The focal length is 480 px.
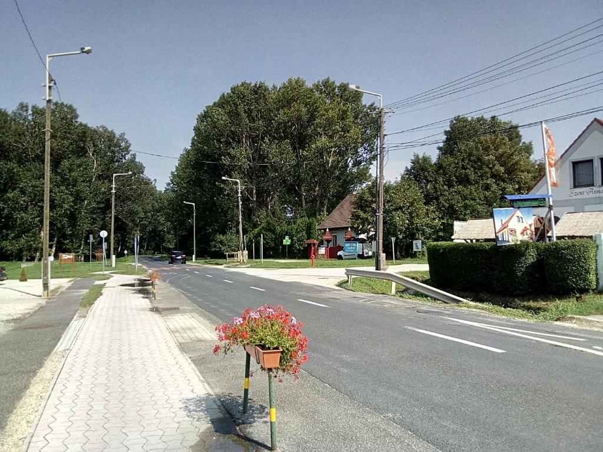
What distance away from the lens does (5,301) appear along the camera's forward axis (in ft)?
58.0

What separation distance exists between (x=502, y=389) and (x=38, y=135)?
64.2 metres

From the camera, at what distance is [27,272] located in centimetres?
3797

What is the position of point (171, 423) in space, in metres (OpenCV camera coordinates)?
(-1.31, 1.99, 4.84)

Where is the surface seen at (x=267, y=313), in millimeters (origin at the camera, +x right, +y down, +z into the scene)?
(-334, 848, 4660)

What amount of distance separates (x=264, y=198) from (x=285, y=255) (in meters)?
7.91

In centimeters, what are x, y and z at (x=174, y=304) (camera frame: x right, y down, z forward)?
(-427, 264, 1617)

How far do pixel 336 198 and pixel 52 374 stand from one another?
6033cm

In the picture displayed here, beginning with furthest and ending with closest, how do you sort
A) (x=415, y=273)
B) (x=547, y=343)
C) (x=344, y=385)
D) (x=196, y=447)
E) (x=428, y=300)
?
(x=415, y=273)
(x=428, y=300)
(x=547, y=343)
(x=344, y=385)
(x=196, y=447)

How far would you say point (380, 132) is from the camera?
75.9ft

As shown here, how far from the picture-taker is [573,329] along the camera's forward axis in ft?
35.0

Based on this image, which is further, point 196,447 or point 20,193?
point 20,193

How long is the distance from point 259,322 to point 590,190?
29.3 metres

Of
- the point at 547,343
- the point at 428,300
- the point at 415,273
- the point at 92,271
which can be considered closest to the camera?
the point at 547,343

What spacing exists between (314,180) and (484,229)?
1154 inches

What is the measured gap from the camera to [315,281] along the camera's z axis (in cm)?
2517

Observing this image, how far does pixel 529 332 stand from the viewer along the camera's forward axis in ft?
33.2

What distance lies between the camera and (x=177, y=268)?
4316 centimetres

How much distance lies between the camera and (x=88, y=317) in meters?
12.8

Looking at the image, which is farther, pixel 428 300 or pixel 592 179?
pixel 592 179

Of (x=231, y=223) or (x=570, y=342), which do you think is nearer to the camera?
(x=570, y=342)

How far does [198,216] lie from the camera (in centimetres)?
7119

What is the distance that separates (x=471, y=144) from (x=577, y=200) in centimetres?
3061
